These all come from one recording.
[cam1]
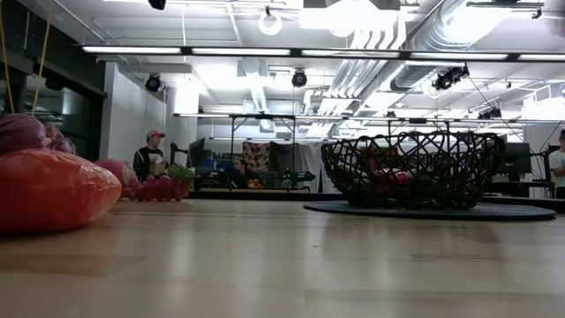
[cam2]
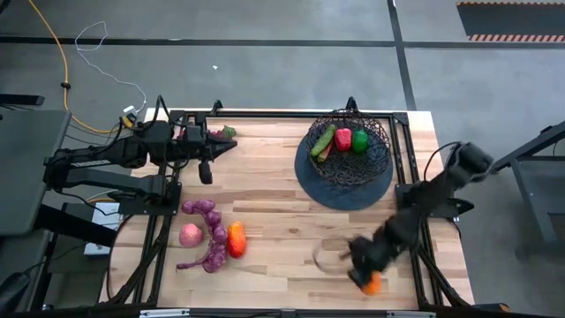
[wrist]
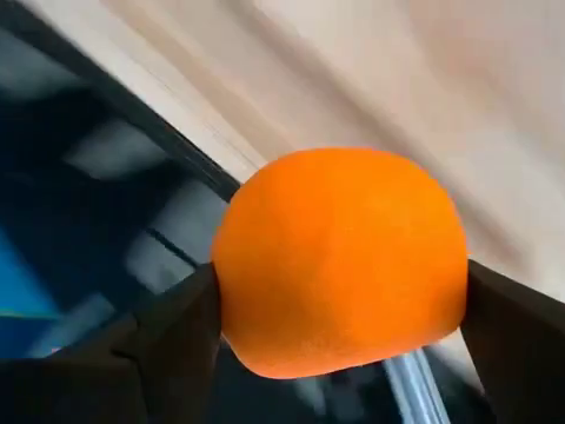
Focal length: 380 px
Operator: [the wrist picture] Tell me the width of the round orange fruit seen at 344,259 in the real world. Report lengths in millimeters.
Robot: It measures about 62 mm.
